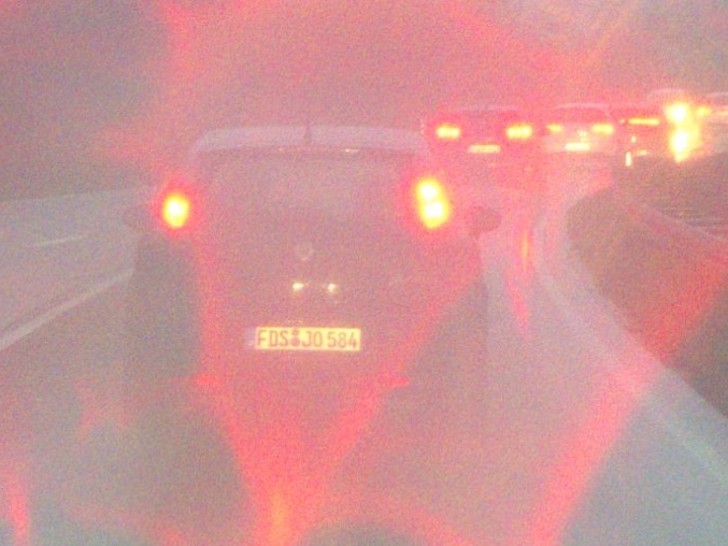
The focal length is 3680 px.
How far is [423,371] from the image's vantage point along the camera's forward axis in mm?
15497

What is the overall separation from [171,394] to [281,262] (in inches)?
29.1

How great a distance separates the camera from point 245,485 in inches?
610

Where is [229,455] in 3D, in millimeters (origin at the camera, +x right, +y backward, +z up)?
(-565, -15522, -759)

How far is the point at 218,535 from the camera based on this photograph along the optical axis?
15546 mm

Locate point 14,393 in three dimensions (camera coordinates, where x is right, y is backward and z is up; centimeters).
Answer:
(-144, -1517, -49)

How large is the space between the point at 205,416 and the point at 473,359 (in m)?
1.15

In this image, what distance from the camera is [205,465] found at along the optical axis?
50.8 ft

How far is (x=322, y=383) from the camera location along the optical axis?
609 inches

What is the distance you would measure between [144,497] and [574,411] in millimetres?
1838

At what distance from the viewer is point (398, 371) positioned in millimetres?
15531

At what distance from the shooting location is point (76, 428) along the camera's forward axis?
15.2m

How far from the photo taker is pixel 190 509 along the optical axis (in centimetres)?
1554

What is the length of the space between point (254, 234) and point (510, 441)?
1.37 metres

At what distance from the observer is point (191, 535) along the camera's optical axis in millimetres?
15415

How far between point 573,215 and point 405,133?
41.9m

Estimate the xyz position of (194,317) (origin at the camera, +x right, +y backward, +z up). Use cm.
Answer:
(-71, -1552, -19)

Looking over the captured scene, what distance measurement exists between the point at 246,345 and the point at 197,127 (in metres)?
0.94
